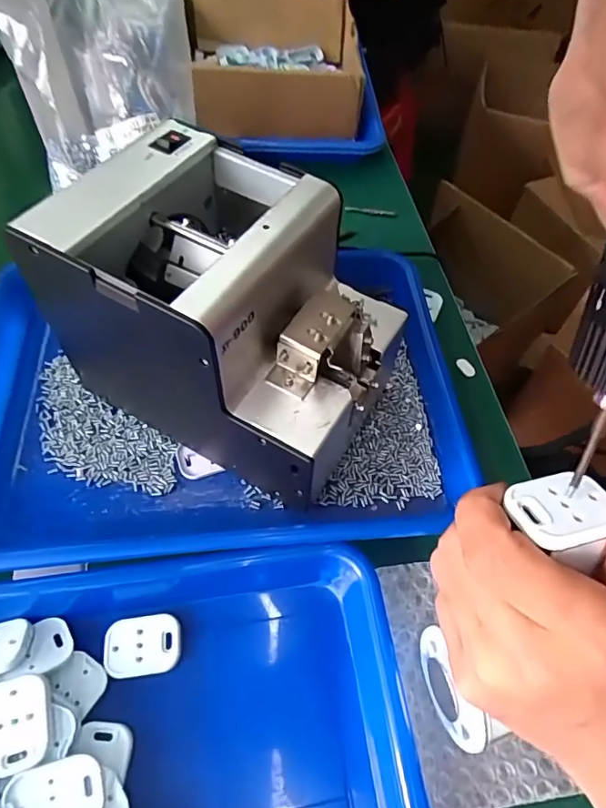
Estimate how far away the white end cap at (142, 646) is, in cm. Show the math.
Edges: (103, 647), (181, 647)
Actual size ~ 4.2 cm
Size in pixels = 181 - 103 = 78 px
Focal length ~ 510 px
Depth = focal length * actual size / size in pixels = 510 * 4.2 / 78 = 27.5 cm
